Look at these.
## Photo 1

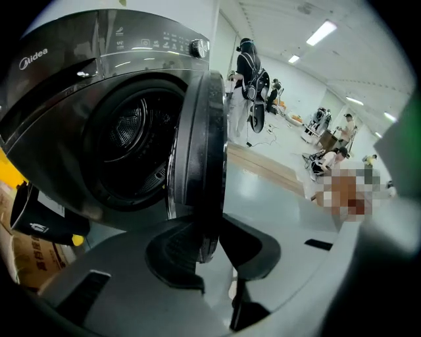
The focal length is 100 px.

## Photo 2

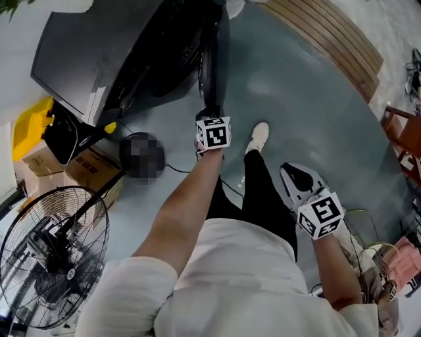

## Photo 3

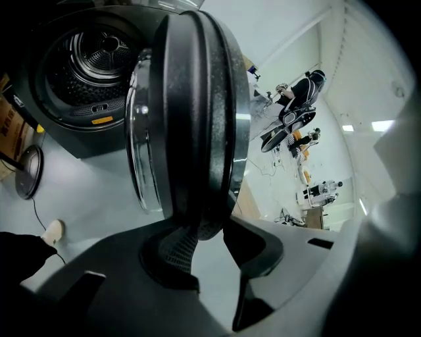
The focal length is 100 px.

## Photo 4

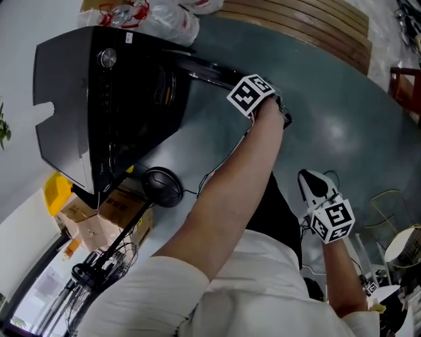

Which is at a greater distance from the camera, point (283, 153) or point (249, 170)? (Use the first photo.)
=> point (283, 153)
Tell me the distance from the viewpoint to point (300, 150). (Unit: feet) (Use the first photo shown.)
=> approximately 6.5 ft
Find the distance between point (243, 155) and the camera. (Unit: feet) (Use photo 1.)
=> approximately 4.1 ft
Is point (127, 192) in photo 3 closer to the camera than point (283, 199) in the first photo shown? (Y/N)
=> Y
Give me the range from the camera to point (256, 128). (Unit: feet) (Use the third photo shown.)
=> approximately 4.1 ft
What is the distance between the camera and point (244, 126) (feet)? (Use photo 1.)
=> approximately 5.1 ft
